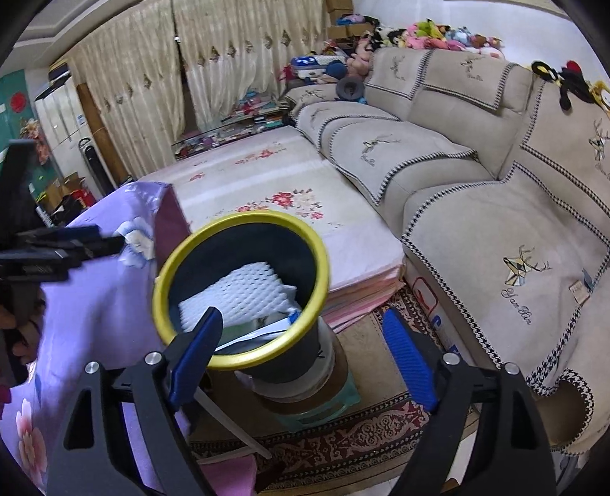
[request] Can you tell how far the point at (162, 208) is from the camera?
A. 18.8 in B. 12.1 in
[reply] A
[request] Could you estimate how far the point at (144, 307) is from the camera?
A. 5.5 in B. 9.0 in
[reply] B
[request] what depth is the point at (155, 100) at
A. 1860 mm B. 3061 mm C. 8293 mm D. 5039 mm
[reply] A
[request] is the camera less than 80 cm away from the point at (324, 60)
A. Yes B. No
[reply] B
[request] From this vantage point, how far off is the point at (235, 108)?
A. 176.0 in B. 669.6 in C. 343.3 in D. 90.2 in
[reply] D
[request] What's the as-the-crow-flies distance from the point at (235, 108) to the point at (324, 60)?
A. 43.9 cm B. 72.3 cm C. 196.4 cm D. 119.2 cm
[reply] D
